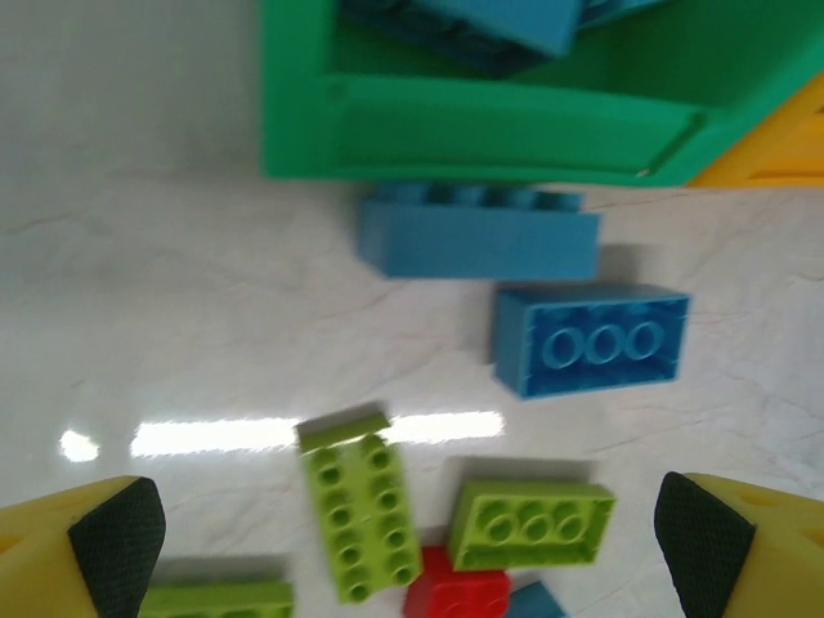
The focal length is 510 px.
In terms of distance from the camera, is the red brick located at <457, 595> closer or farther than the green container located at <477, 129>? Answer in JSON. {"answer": "farther"}
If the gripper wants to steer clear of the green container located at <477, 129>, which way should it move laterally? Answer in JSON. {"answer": "left"}
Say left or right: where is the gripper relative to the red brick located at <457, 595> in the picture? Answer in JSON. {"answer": "left"}
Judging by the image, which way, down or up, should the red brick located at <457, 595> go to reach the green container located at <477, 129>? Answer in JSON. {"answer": "up"}
